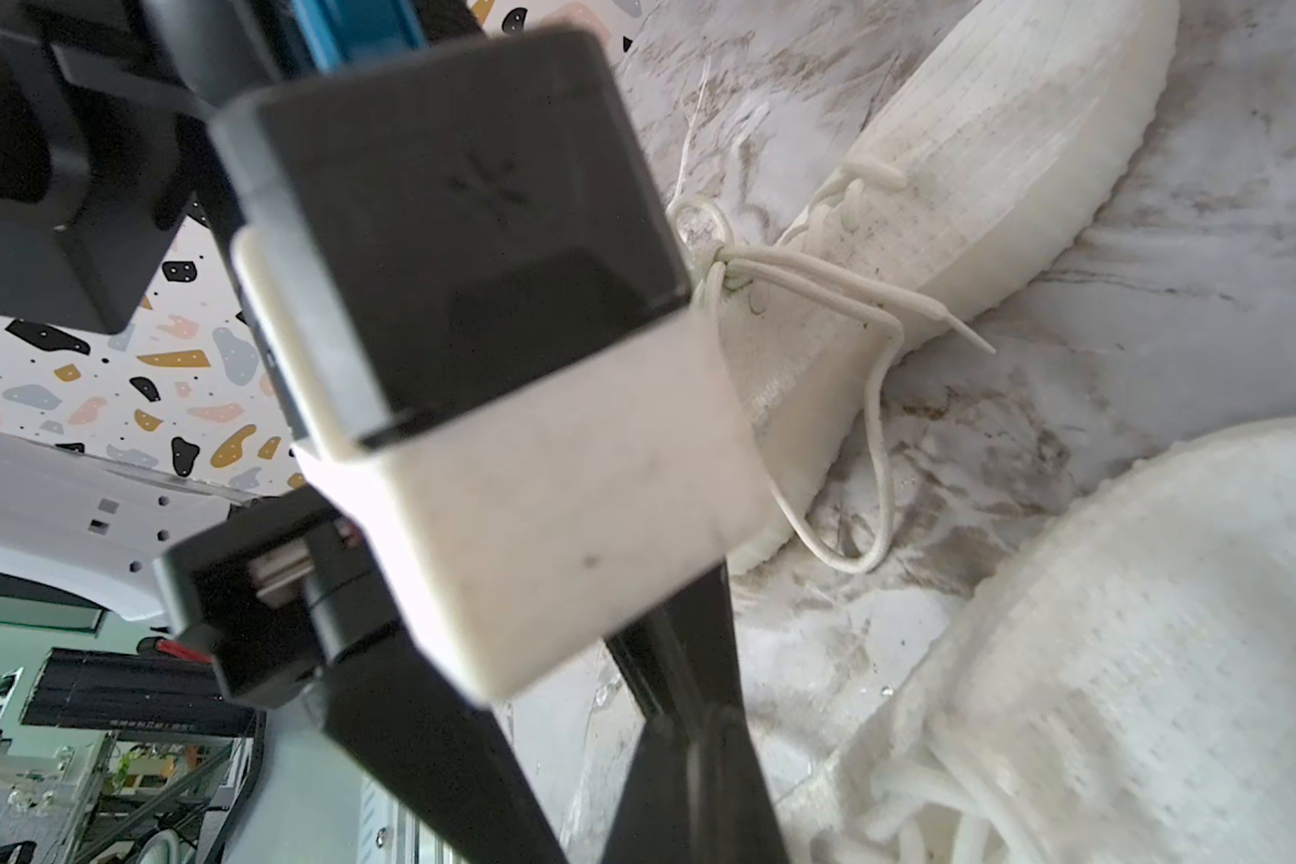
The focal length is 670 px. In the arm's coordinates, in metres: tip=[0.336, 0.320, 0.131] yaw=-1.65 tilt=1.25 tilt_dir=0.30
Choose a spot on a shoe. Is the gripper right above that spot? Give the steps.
Shoe: at (1231, 742)
Where the gripper would land: (944, 785)
Error right in the picture ≈ 0.045 m
Error up in the picture ≈ 0.004 m
Picture right, in the arm's axes = (cos(yaw), sin(yaw)) = (cos(-1.65), sin(-1.65)) = (-0.079, -0.997)
Picture up, in the arm's axes = (-sin(yaw), cos(yaw)) = (0.997, -0.079)
Move = error right × picture right + error up × picture up = 0.045 × (-0.079, -0.997) + 0.004 × (0.997, -0.079) = (0.000, -0.045) m
Target = tip + move = (0.336, 0.320) + (0.000, -0.045) = (0.336, 0.275) m
Length of the move = √(0.000² + (-0.045)²) = 0.045 m
Lined up (within 0.02 m)? 0.045 ≥ 0.02, so no
